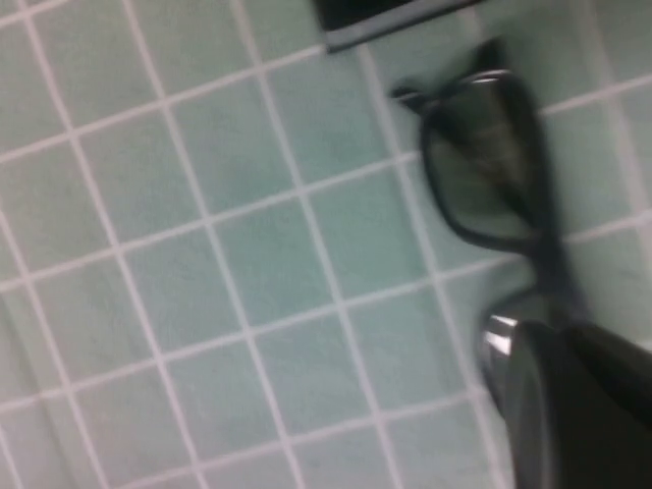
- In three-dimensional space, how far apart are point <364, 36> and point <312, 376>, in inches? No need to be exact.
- About 5 inches.
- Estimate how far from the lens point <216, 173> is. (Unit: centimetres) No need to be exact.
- Roughly 25 centimetres.
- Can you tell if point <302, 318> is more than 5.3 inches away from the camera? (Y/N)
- Y
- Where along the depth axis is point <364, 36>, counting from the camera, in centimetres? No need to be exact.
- About 23 centimetres.
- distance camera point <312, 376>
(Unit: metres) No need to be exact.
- It's 0.26 metres away.
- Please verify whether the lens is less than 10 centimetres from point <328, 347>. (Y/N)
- N
